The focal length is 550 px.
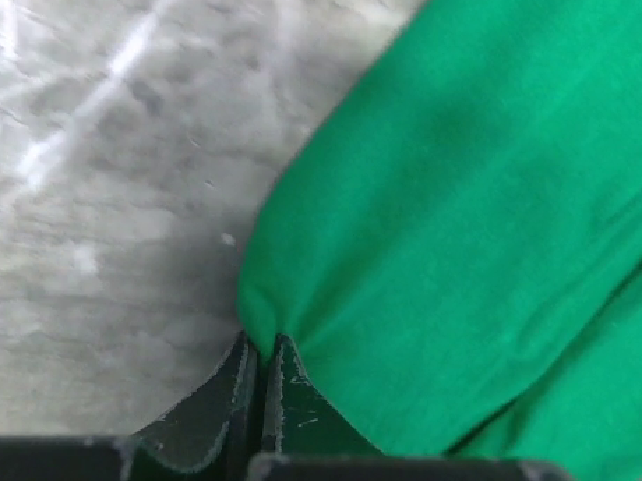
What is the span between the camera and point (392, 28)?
0.132 m

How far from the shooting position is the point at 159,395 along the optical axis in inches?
5.91

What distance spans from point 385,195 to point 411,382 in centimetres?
6.4

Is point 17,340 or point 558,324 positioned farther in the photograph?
point 558,324

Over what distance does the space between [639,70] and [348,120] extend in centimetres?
8.9

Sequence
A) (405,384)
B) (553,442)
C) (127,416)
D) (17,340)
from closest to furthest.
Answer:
(17,340)
(127,416)
(405,384)
(553,442)

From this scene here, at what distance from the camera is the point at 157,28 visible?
11.3cm

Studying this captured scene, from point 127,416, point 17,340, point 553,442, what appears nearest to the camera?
point 17,340

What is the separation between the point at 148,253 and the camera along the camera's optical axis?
0.433 feet

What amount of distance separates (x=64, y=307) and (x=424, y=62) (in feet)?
0.349

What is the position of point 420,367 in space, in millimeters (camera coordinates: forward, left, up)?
(173, -31, -40)

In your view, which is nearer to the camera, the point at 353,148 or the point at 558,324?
the point at 353,148

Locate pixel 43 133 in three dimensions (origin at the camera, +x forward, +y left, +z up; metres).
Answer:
(0.113, 0.058, 0.023)

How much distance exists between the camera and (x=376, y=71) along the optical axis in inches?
5.29

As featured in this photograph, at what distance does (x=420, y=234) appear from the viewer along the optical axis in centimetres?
15.5

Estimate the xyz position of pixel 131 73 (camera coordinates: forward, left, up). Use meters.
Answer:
(0.115, 0.040, 0.035)

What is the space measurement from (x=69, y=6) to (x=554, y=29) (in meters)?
0.115

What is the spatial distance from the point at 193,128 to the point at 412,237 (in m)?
0.067

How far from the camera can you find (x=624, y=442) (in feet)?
0.747

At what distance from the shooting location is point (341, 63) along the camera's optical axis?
0.131m

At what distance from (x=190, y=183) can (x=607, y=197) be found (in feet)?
0.417

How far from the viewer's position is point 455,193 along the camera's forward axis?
0.154 meters

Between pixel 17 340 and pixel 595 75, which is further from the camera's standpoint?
pixel 595 75
